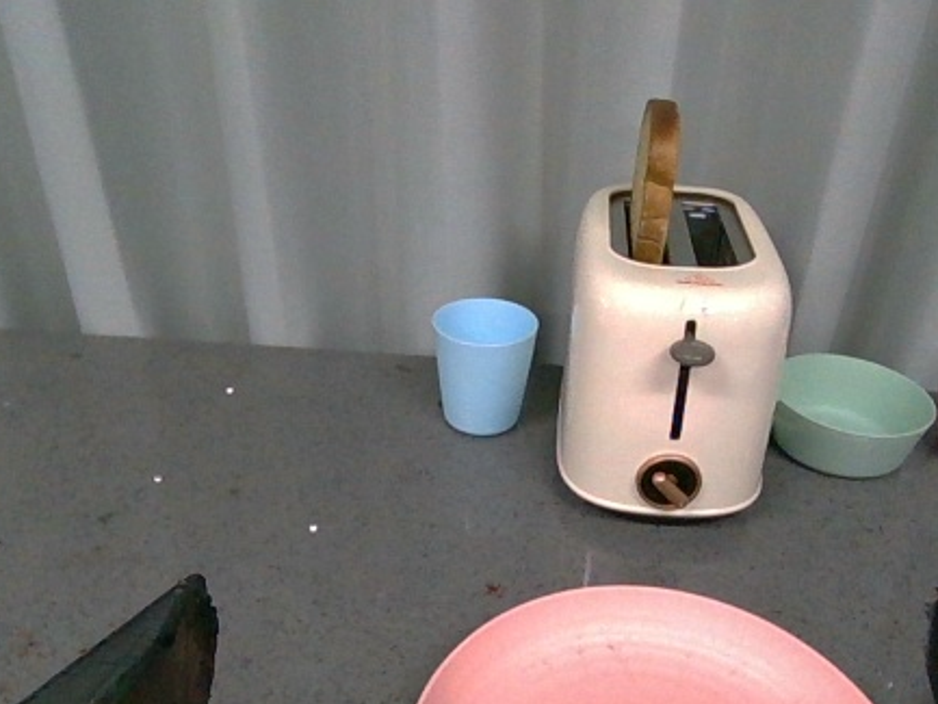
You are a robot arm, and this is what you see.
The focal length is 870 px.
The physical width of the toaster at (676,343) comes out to 12.8 cm.
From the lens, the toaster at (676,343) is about 48.1 cm away.
